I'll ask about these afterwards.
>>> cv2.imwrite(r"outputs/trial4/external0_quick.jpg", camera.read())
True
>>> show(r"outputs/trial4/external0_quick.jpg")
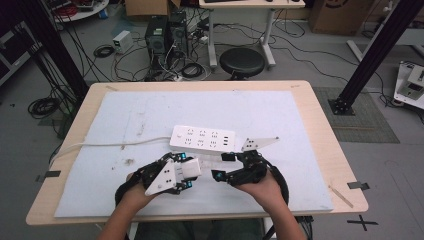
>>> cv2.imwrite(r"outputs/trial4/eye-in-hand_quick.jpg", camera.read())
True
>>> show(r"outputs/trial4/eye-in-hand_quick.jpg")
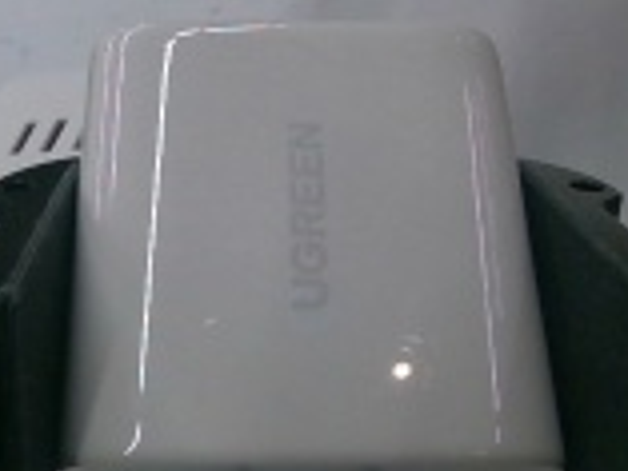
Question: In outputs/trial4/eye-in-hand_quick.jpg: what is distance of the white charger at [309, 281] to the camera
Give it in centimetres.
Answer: 8.4

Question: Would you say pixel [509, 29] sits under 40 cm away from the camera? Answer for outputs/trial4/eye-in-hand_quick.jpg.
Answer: Yes

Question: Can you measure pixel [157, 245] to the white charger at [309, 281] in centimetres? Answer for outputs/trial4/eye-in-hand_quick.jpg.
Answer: 1.5

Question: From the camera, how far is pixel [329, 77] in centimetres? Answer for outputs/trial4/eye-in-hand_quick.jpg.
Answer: 9.0

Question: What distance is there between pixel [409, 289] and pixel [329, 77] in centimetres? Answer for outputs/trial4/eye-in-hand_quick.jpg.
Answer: 2.3

